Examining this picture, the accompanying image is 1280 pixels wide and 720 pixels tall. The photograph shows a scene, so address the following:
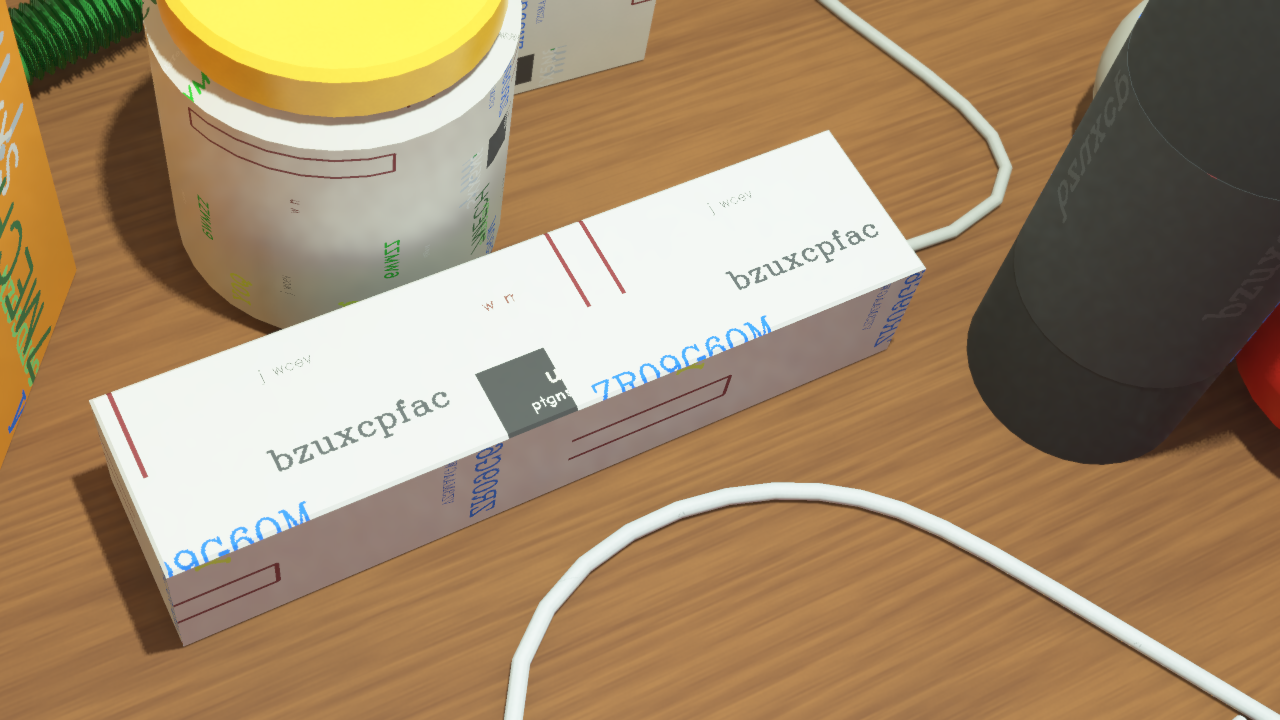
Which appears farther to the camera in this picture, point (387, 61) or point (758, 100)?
point (758, 100)

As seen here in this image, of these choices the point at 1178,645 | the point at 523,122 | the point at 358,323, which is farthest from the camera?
the point at 523,122

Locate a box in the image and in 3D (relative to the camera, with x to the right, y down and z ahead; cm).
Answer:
[498, 380], at (-3.2, 0.5, 38.8)

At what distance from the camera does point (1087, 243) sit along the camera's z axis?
38.5cm

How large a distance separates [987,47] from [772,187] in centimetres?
12.3

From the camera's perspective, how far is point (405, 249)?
402mm

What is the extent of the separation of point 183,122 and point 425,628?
0.413 feet

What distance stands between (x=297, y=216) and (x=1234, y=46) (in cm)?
19.9

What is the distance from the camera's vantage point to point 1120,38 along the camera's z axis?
0.462 m

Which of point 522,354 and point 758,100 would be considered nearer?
point 522,354

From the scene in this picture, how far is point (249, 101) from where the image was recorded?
1.184 ft

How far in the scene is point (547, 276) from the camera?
40.4 centimetres

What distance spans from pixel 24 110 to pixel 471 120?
0.096 meters

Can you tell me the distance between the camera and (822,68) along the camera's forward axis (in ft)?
1.643

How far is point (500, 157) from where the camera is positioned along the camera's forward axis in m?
0.412

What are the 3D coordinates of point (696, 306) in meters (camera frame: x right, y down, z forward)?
(0.013, -0.013, 0.405)

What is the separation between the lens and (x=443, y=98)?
36.9 cm

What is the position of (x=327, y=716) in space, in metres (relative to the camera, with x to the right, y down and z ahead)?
(-0.069, 0.079, 0.384)
